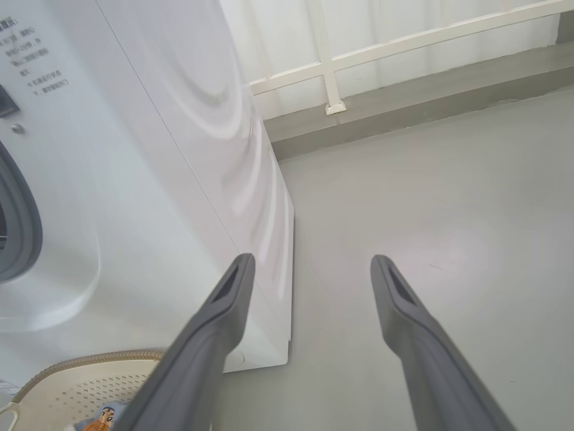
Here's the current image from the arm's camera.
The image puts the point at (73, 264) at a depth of 345 mm.
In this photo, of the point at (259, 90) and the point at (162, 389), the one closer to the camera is the point at (162, 389).
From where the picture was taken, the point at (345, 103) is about 1154 mm away.
